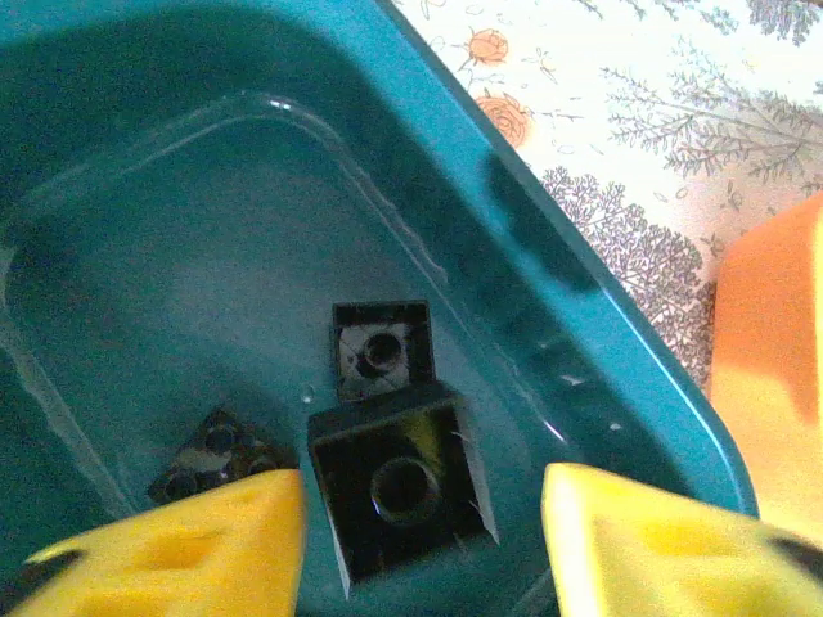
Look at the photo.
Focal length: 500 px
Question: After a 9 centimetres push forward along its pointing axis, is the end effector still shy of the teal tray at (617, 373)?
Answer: nope

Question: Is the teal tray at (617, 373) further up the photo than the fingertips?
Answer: yep

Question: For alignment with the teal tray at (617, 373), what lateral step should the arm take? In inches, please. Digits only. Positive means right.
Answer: 2.3

